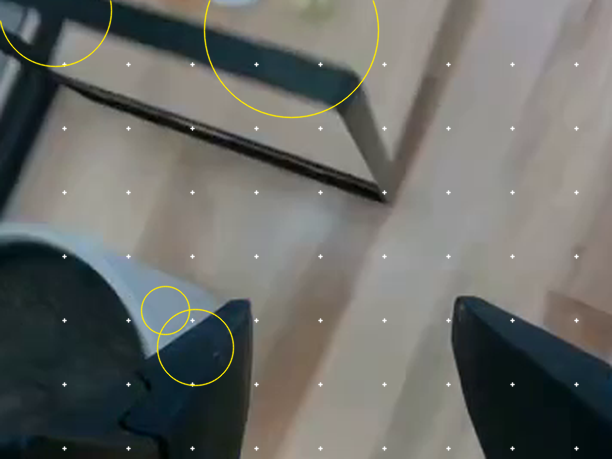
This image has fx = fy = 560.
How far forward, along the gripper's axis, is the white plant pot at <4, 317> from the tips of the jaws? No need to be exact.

10 centimetres.

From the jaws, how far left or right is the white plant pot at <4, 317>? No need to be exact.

13 centimetres left.

